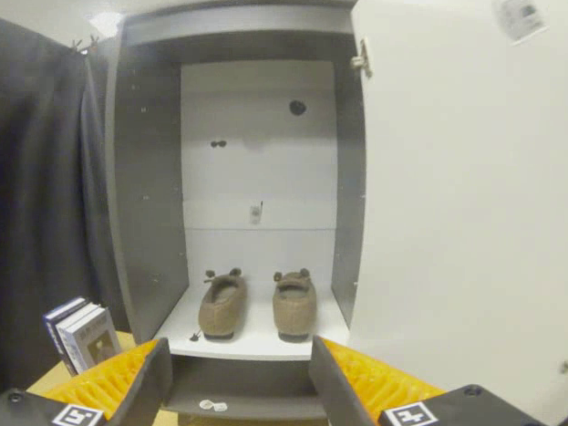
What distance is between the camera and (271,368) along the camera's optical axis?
2.054 feet

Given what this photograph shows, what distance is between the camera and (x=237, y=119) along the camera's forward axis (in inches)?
25.16

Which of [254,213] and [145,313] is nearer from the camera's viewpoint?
[145,313]

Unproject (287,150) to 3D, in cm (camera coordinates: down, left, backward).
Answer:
(-15.9, -1.0, -65.5)

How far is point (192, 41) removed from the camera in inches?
16.03

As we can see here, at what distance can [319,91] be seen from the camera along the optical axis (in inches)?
24.84

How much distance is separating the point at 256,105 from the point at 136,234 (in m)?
0.417

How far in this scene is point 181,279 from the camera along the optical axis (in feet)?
2.106

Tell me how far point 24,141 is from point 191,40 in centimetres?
74.2

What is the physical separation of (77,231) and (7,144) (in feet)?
1.396

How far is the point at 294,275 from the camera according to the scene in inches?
26.66

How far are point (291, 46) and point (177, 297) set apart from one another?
632 mm

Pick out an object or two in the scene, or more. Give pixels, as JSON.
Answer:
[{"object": "cabinet door", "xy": [499, 188]}]

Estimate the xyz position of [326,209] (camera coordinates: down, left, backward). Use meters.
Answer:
(-0.010, -0.099, -0.680)

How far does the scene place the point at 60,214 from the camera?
0.787 metres

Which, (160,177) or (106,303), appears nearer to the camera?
(160,177)

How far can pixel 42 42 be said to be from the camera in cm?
63.5

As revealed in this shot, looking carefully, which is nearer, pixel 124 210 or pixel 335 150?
pixel 124 210
